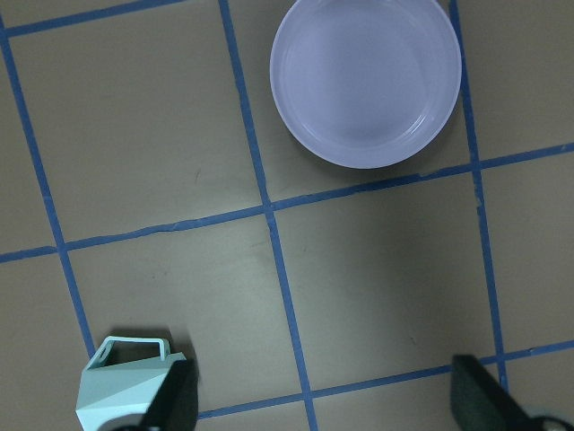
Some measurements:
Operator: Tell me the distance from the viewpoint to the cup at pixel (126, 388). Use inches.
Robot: 17.2in
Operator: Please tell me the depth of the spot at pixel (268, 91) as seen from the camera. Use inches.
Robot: 18.0in
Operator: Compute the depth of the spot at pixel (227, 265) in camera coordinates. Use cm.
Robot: 48.6cm
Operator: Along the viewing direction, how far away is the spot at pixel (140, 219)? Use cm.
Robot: 47.6cm
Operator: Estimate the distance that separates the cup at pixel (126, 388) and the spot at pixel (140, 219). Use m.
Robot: 0.182m
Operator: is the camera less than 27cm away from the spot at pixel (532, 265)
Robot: no
